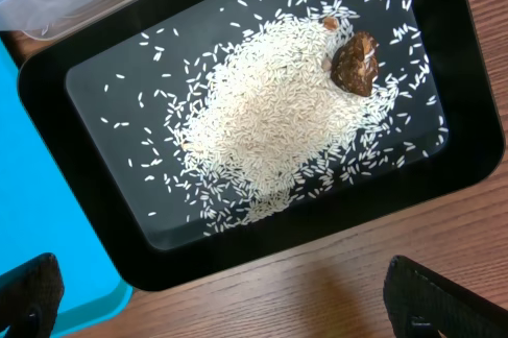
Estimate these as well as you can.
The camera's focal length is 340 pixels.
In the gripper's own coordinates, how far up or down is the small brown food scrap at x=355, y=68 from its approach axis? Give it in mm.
up by 31 millimeters
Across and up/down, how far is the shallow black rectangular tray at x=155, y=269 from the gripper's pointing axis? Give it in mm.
left by 53 millimeters, then down by 129 millimeters
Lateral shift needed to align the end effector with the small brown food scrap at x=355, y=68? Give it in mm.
right by 79 millimeters
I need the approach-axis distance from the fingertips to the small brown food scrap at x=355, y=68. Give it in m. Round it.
0.13 meters
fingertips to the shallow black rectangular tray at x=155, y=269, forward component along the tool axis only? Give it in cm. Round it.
13 centimeters
